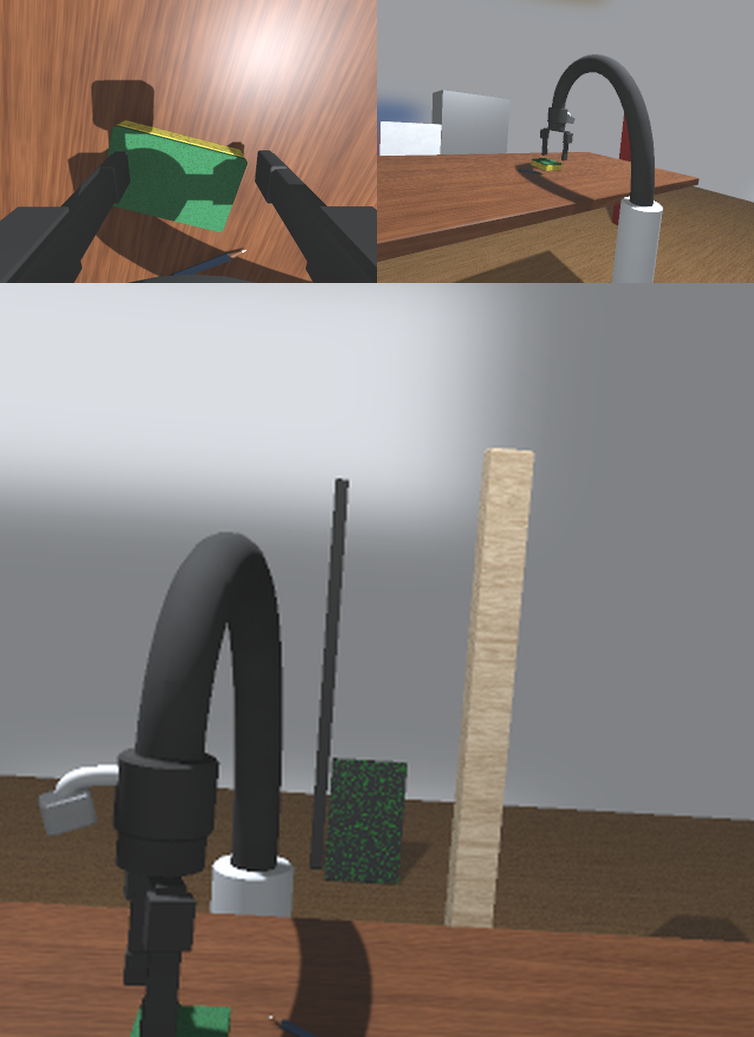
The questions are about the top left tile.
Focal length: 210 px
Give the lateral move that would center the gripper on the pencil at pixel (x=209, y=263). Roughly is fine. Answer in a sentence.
Compared with the fingertips, the pencil at pixel (x=209, y=263) sits off to the side by 0.02 m right.
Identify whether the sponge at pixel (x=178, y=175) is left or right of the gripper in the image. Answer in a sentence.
In the photo, the sponge at pixel (x=178, y=175) is found to the left of the gripper.
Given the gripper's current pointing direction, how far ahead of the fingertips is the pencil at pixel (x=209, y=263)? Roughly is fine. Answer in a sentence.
Measured along the approach axis, the fingertips are short of the pencil at pixel (x=209, y=263) by 0.03 m.
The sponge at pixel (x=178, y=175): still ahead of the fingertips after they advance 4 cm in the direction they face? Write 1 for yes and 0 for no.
0
